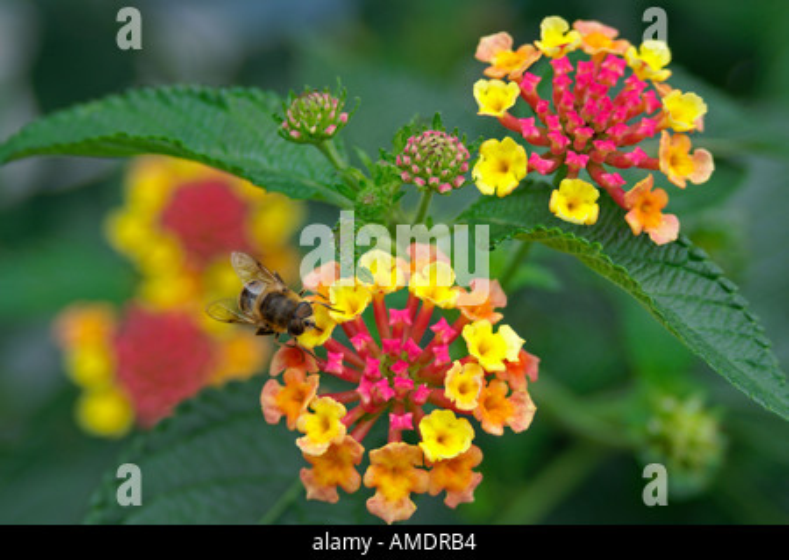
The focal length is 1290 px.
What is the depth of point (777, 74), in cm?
24.3
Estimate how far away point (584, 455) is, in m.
0.21
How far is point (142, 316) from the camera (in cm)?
23.8
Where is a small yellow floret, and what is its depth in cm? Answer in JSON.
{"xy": [575, 202], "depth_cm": 15.5}
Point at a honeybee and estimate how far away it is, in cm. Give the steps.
Location: (263, 302)
Edge pixels: (230, 262), (316, 327)
Size in the image = √((316 − 230)² + (327 − 262)²) = 108 px
Real size ≈ 1.4 cm
Depth = focal length × real size ÷ size in the image = 1290 × 1.4 ÷ 108 = 16.7 cm
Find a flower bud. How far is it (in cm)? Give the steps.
Location: (684, 443)
Edge pixels: (670, 395), (698, 490)
Size in the image = √((698 − 670)² + (490 − 395)²) = 99 px
Real size ≈ 1.5 cm
Depth = focal length × real size ÷ size in the image = 1290 × 1.5 ÷ 99 = 19.5 cm
